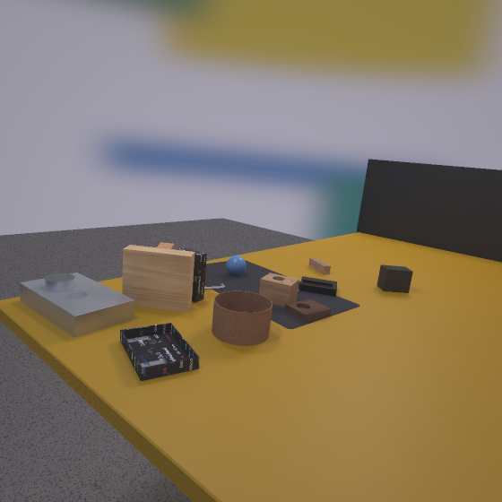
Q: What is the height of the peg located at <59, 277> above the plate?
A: 18 mm
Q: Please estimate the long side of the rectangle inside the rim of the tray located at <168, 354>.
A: 122 mm
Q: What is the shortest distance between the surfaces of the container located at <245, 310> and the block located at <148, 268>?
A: 76 mm
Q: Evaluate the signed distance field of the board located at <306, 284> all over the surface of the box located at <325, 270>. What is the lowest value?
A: 116 mm
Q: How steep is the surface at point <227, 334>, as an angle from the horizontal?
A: 90°
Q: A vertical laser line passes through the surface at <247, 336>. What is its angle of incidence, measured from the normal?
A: 90°
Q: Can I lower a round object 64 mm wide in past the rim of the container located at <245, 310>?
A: yes
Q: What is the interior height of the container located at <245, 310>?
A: 59 mm
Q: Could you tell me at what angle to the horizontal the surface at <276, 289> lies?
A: 90°
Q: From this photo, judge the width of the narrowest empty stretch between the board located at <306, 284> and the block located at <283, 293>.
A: 73 mm
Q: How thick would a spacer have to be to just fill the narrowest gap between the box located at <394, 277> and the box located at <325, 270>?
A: 139 mm
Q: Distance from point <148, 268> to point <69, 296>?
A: 150 mm
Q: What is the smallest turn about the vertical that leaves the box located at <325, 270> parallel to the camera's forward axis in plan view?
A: 23°
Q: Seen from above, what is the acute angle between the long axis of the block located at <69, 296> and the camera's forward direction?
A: 54°
